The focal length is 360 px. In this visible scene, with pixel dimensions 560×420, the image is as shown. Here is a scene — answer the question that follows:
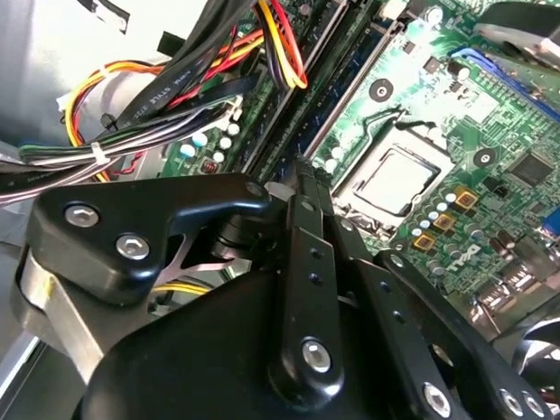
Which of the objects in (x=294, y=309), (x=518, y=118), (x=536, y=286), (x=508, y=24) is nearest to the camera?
(x=294, y=309)

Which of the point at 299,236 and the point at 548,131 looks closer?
the point at 299,236

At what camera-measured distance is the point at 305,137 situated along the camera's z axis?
0.187 meters

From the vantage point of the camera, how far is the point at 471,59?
15.7 cm

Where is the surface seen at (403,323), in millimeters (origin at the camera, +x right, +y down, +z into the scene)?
(28, 26, 81)

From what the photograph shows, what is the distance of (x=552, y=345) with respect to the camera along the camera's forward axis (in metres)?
0.189

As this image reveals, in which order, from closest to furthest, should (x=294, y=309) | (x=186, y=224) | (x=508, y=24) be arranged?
(x=294, y=309), (x=186, y=224), (x=508, y=24)

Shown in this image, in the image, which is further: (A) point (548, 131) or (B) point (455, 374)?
(A) point (548, 131)

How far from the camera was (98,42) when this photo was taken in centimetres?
18.2

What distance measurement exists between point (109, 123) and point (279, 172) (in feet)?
0.304

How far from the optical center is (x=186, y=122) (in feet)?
0.446

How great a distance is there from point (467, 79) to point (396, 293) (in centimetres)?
13.5

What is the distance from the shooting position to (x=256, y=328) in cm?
7.2

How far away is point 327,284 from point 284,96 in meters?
0.108

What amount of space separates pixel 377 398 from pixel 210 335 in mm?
34

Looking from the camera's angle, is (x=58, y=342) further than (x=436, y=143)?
No

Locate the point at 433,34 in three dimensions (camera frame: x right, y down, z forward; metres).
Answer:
(0.071, -0.081, 0.164)

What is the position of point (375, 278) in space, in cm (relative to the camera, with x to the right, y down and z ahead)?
(2.5, 1.8, 9.5)

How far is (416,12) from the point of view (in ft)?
0.474

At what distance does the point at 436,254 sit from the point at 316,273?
7.22 inches

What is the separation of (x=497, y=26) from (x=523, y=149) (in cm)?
9.7

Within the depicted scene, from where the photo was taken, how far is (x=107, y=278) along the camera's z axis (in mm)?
66

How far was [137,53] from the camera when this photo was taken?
18.2 cm
